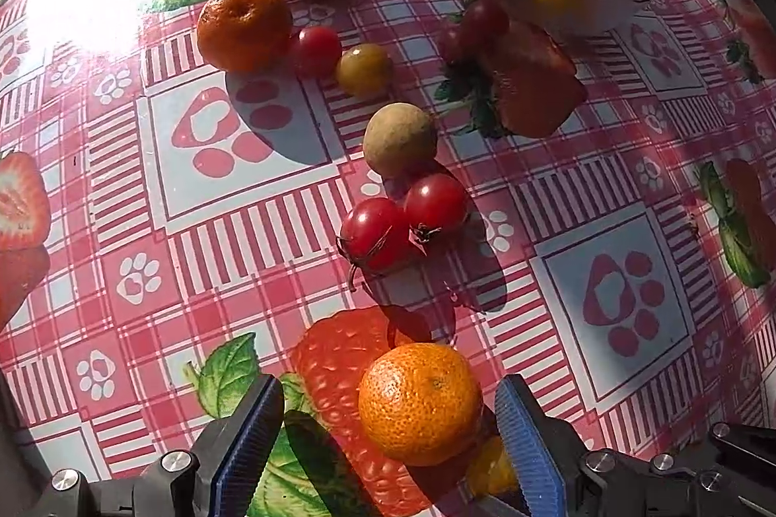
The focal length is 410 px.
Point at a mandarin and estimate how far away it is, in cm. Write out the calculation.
Location: (419, 394)
Endpoints: (365, 432), (474, 377)
Span in the image = √((474 − 365)² + (432 − 377)²) = 122 px
Physical span ≈ 3.4 cm
Distance = focal length × physical span / span in the image = 410 × 3.4 / 122 = 11.4 cm
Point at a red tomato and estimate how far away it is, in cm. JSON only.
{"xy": [316, 48], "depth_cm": 13.4}
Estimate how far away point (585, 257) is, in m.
0.15
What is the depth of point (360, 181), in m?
0.14
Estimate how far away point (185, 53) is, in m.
0.15
